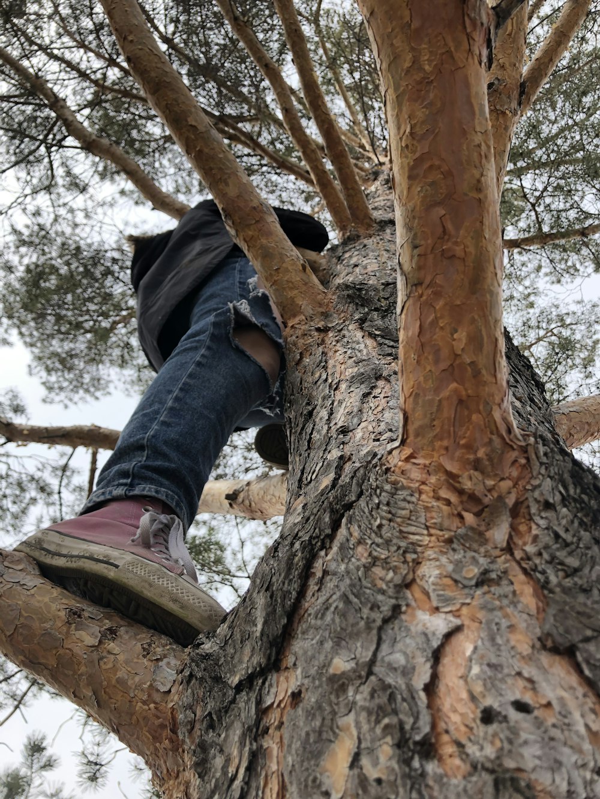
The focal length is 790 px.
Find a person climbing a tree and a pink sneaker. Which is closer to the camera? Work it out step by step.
Person climbing a tree: pixel (179, 424), depth ~ 136.8 cm
Pink sneaker: pixel (129, 566), depth ~ 110.6 cm
Comparison: 110.6 < 136.8
Closer: pink sneaker
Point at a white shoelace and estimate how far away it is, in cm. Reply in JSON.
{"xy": [165, 539], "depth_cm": 124.1}
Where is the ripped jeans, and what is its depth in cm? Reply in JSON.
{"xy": [198, 398], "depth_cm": 142.7}
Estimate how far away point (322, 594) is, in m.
0.91
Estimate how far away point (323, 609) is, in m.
0.89
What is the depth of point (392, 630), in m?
0.84
